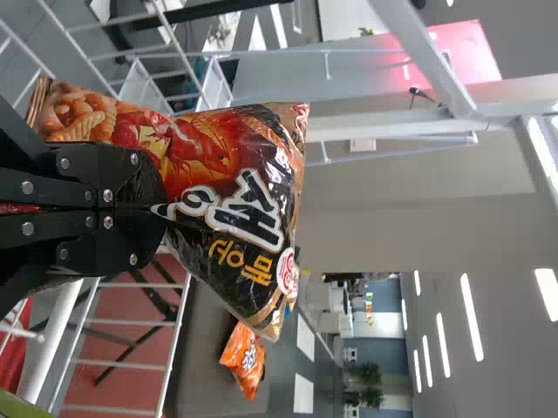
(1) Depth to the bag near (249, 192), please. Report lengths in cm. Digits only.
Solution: 18.8
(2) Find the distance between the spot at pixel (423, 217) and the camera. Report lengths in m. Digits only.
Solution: 1.497
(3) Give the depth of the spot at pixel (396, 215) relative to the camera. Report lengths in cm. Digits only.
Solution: 151.8
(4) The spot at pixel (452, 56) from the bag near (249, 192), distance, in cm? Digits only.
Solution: 191.1
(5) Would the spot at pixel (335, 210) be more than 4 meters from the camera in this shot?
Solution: Nope
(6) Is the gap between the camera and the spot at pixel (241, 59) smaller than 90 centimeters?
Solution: Nope
